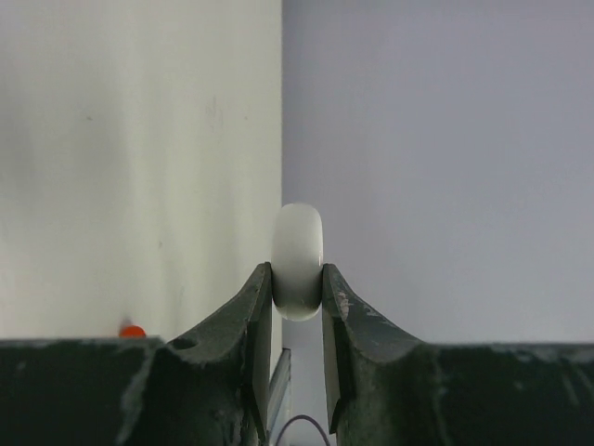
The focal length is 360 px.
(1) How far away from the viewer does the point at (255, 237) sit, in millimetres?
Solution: approximately 521 millimetres
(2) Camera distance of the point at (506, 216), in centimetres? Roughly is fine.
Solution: approximately 66 centimetres
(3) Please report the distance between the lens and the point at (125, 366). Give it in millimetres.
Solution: approximately 33 millimetres
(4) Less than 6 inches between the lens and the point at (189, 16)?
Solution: no
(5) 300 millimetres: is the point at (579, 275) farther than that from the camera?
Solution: yes
